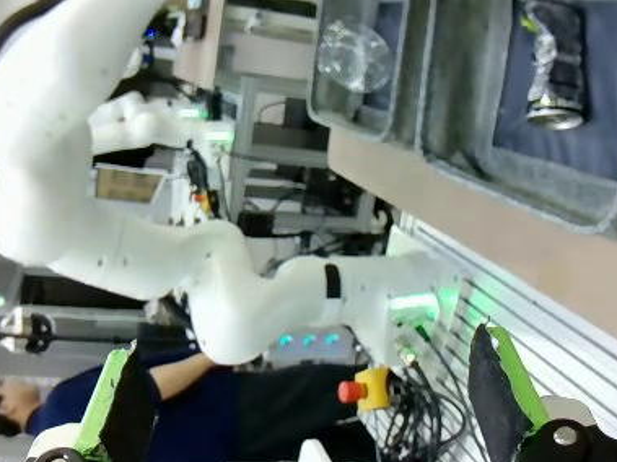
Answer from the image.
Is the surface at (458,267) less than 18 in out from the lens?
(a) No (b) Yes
(a) No
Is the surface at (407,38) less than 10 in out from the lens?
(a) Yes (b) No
(b) No
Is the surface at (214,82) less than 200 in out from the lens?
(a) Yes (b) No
(a) Yes
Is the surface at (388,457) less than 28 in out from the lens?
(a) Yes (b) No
(b) No
